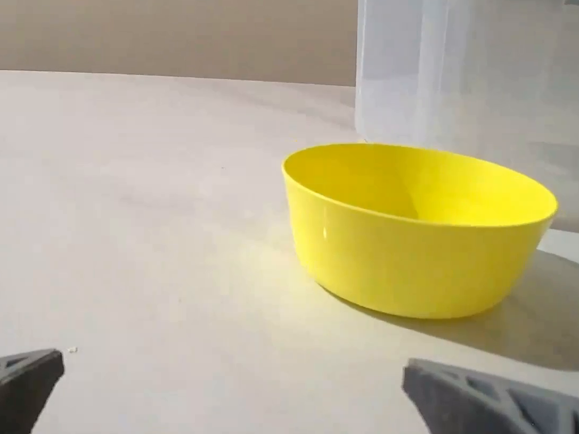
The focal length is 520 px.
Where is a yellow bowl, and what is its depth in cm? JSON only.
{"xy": [405, 231], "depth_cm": 17.7}
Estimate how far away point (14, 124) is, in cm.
51.2
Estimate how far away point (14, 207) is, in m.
0.298
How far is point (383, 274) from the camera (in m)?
0.192
